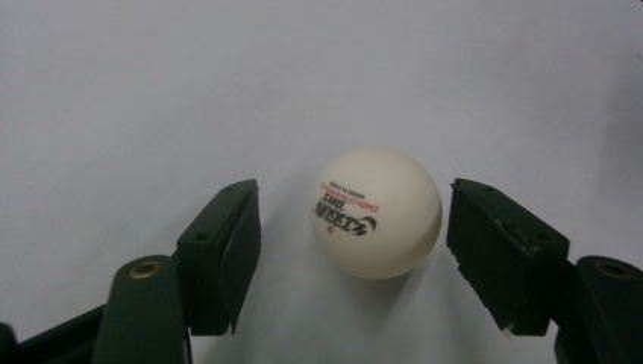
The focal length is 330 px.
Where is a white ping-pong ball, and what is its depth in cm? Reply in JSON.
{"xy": [378, 213], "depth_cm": 8.4}
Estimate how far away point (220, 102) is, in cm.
14.7
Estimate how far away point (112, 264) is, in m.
0.104
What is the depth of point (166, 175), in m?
0.124
